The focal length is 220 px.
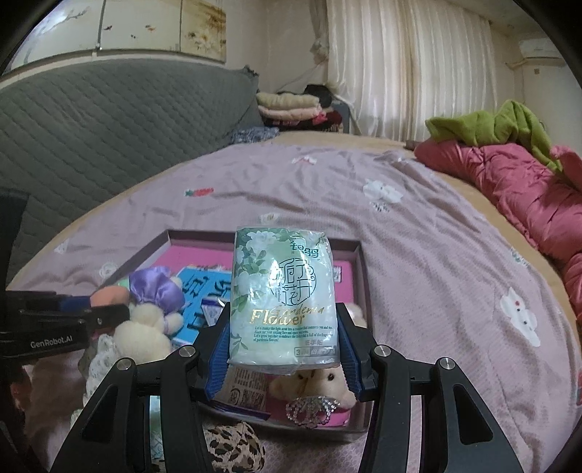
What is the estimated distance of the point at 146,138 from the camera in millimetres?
668

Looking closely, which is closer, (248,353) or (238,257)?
(248,353)

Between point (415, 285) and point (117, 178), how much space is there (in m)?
0.859

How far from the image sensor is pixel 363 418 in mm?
101

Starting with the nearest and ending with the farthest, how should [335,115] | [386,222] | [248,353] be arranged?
[248,353] < [386,222] < [335,115]

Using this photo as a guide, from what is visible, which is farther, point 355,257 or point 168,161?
point 168,161

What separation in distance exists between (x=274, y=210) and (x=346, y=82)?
8.278ft

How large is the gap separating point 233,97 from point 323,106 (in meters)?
1.180

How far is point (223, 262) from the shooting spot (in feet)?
0.976

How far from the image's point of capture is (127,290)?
0.572ft

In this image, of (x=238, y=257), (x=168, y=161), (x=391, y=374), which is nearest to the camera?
(x=391, y=374)

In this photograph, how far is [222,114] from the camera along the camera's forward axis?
111.2 cm

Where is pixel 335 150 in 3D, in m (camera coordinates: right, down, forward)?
(0.194, -0.398, 0.824)

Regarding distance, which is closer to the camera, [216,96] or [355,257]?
[355,257]

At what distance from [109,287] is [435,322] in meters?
0.325

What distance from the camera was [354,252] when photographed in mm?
281

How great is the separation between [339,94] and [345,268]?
8.644 feet

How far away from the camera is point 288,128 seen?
5.341ft

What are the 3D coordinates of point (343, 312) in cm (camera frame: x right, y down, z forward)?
(2.8, 3.1, 10.4)

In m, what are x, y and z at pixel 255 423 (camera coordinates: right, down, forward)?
(-0.018, 0.100, 0.100)

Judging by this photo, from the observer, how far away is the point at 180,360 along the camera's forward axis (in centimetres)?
6.7

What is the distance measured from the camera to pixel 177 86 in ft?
2.476

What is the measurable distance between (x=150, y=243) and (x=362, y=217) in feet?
1.114
